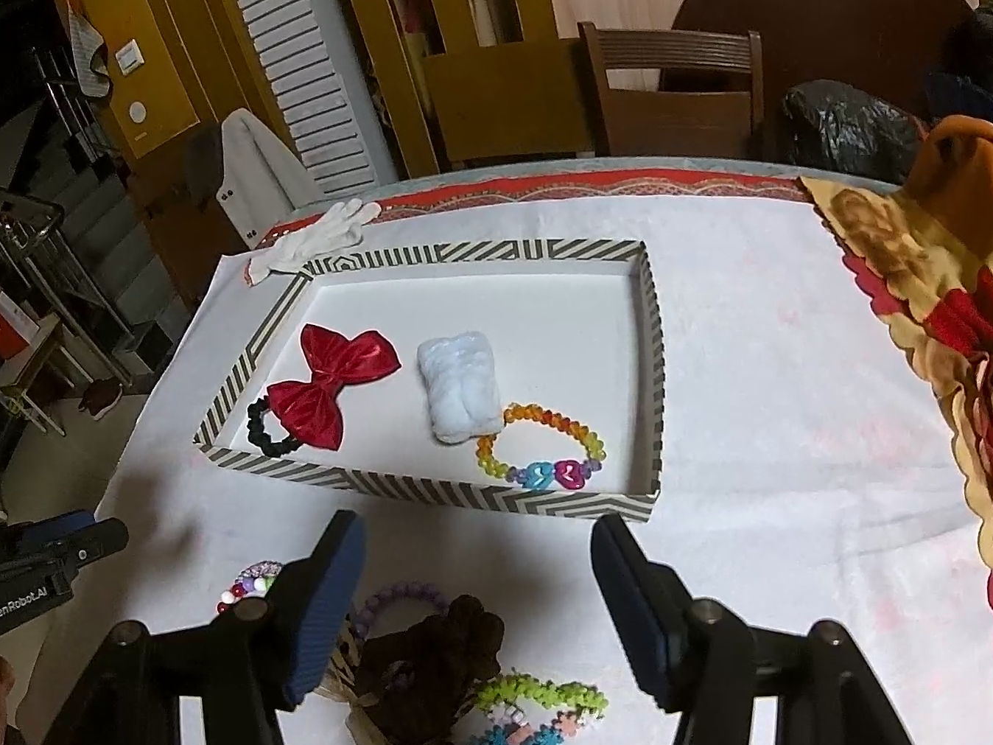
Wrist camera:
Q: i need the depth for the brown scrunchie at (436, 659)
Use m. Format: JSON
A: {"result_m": 0.194}
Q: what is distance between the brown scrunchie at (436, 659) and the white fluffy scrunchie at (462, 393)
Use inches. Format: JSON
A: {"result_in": 6.0}
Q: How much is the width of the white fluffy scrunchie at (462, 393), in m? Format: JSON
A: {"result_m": 0.045}
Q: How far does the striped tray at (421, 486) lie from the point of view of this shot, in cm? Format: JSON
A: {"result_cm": 25.1}
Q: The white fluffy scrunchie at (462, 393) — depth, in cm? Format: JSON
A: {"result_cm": 27.0}
